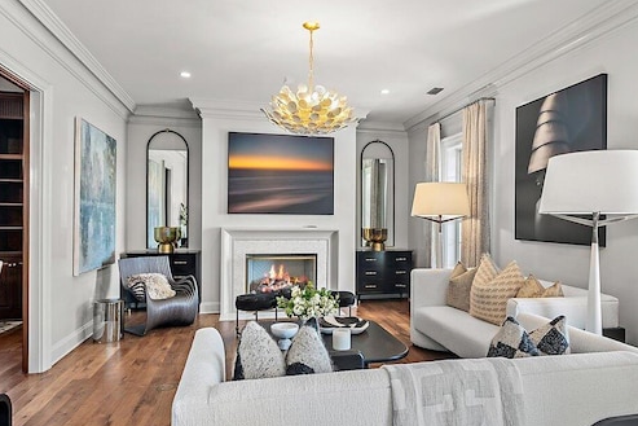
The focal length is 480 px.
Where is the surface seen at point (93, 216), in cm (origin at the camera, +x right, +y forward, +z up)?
(-229, 510, -4)

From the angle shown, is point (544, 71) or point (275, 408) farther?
point (544, 71)

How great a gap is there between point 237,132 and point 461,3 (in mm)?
3762

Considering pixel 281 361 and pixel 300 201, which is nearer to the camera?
pixel 281 361

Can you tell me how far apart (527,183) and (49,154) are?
4.03m

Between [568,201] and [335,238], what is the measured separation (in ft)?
13.9

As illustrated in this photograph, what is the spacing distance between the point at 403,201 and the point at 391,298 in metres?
1.51

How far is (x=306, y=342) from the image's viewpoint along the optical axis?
1745 millimetres

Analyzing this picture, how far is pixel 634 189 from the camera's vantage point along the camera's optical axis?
2.28 meters

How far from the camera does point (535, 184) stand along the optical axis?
13.5 feet

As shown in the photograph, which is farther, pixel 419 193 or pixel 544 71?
pixel 419 193

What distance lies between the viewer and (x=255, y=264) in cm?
636

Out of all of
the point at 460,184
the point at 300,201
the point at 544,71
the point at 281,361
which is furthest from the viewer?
the point at 300,201

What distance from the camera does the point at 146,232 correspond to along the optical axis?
22.3 feet

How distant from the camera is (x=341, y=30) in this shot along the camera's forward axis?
12.4ft

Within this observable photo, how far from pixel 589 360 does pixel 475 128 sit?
147 inches

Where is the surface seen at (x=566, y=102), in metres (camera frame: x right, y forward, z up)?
(1.97, 3.71, 0.88)

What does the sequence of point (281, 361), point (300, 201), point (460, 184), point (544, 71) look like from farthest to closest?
1. point (300, 201)
2. point (460, 184)
3. point (544, 71)
4. point (281, 361)

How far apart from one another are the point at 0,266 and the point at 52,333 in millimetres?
1388

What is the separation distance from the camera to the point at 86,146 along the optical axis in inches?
191

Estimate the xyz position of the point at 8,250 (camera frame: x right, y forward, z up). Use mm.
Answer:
(-3571, 5819, -433)

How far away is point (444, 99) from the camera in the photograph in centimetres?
587

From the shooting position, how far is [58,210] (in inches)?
167
